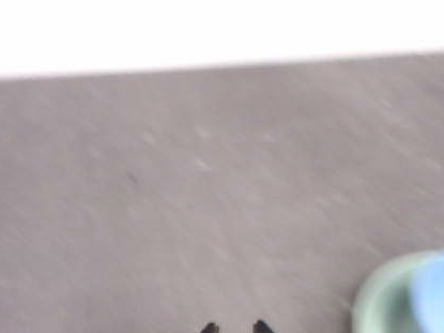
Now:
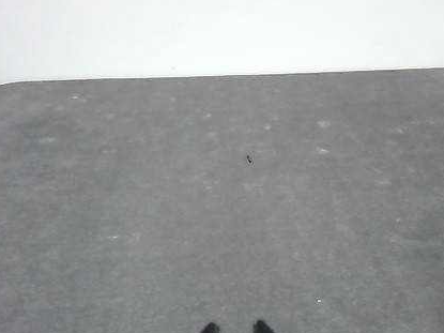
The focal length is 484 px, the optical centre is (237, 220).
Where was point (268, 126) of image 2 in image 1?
[149, 138]
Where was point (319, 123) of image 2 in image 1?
[197, 132]
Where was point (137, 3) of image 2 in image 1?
[3, 4]
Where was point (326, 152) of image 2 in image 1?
[205, 167]
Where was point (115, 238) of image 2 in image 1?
[7, 283]
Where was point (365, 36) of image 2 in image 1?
[239, 33]
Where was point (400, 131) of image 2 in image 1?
[271, 138]
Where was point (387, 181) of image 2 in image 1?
[258, 197]
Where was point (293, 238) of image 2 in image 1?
[177, 266]
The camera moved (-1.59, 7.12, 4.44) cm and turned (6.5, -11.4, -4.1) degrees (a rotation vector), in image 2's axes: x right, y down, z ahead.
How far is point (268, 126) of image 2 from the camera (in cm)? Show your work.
Same point in image 1: (149, 138)
Lens distortion: small
Without the rotation = (149, 138) rotated by (-6.5, 11.4, 4.1) degrees = (251, 192)
Disparity in y = 192 - 126 = 66 px
Pixels from centre = 192 - 220 = -28 px
Depth = (focal length * move down - pixels from centre * move ahead) / disparity = (484 * 7.12 - (-28) * 4.44) / 66 = (3446.08 - (-124.32)) / 66 = 3570.4 / 66 = 54.1 cm
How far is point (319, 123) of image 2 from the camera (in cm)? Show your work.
Same point in image 1: (197, 132)
Lens distortion: small
Without the rotation = (197, 132) rotated by (-6.5, 11.4, 4.1) degrees = (298, 189)
Disparity in y = 189 - 123 = 66 px
Pixels from centre = 189 - 220 = -31 px
Depth = (focal length * move down - pixels from centre * move ahead) / disparity = (484 * 7.12 - (-31) * 4.44) / 66 = (3446.08 - (-137.64)) / 66 = 3583.72 / 66 = 54.3 cm
